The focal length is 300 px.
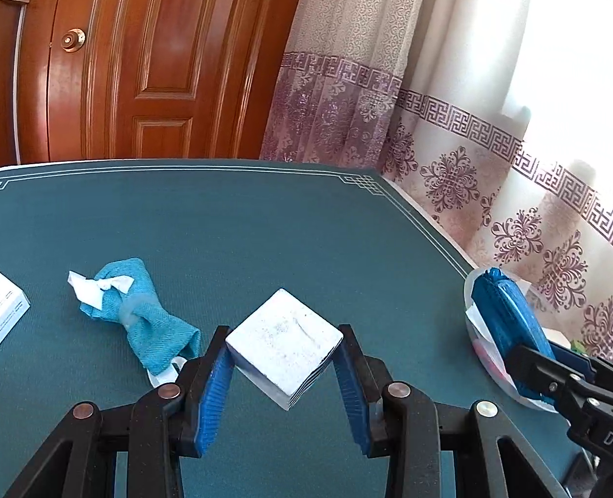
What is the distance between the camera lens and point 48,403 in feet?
0.388

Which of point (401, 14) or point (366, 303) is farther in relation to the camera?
point (401, 14)

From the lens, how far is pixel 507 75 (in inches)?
15.21

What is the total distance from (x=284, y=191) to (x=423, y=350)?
27.3cm

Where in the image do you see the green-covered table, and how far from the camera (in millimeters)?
(236,229), 315 millimeters

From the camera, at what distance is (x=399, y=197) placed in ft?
1.715

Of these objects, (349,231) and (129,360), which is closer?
(129,360)

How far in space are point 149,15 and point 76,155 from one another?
17.77 inches

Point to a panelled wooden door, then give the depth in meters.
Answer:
[167, 33], 0.599 meters

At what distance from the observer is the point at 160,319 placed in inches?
6.26

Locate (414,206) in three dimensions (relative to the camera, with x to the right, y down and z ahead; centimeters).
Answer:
(19.2, -7.5, 50.9)

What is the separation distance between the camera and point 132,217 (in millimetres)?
280

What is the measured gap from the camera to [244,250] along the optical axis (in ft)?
0.958

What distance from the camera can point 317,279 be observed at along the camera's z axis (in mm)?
290

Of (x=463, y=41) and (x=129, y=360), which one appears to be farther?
(x=463, y=41)

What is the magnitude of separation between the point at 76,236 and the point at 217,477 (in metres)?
0.250

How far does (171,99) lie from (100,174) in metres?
0.528

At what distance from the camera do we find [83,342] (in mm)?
163

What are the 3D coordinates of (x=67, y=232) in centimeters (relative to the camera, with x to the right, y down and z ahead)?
(-23.9, -1.8, 23.3)
